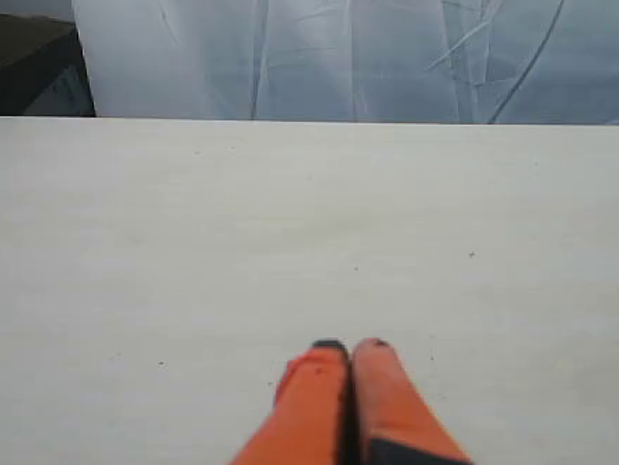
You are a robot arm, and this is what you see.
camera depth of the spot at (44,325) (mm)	443
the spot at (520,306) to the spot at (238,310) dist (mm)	182
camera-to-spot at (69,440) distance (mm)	365
